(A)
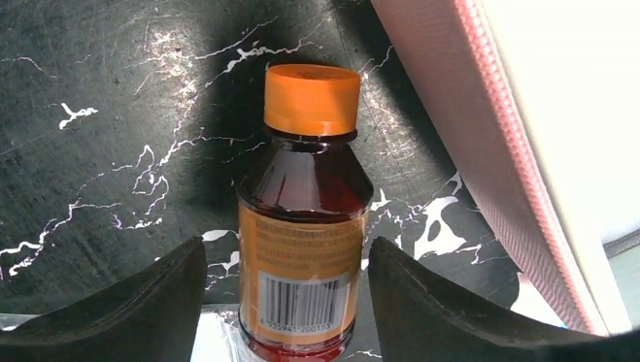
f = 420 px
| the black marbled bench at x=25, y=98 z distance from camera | 14.3 cm |
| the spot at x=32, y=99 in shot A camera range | 14.3 cm |
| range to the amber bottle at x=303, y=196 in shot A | 11.8 cm |
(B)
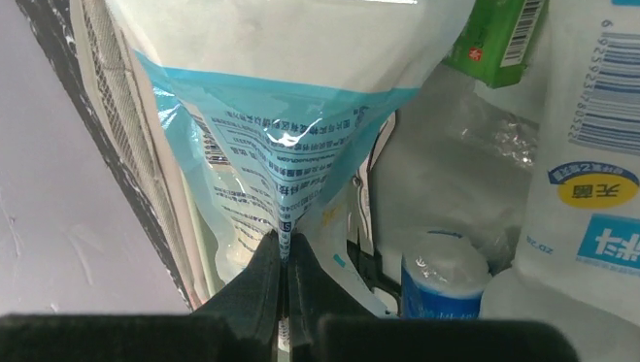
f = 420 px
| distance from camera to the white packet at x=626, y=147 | 10.2 cm |
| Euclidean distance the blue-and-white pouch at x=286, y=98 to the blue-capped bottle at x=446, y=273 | 9.8 cm |
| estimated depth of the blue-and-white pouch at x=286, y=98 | 10.1 cm |
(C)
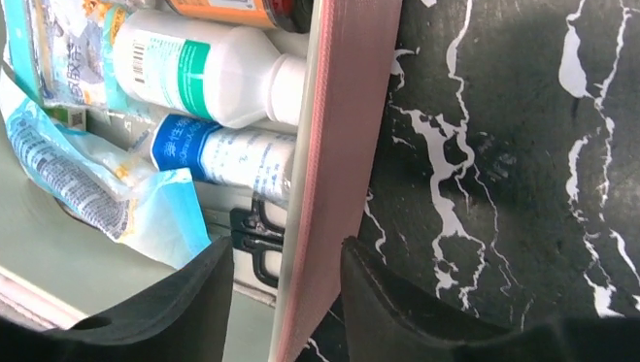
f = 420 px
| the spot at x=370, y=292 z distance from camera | 9.4 cm |
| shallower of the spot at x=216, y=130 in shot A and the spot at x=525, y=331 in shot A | the spot at x=525, y=331 in shot A |
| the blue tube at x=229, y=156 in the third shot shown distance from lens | 20.0 cm |
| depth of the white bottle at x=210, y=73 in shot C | 17.7 cm |
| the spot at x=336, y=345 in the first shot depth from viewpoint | 13.5 cm |
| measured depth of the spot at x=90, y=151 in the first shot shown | 15.3 cm |
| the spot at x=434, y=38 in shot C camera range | 18.4 cm |
